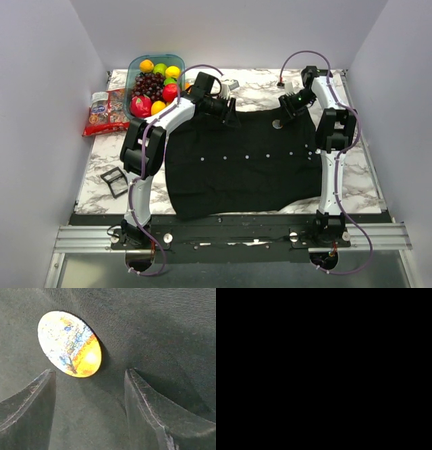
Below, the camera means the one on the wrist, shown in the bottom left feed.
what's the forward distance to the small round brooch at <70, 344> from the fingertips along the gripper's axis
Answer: The small round brooch at <70, 344>: 1.9 cm.
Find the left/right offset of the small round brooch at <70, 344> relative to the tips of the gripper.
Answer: Roughly 1.2 cm to the left for the small round brooch at <70, 344>.
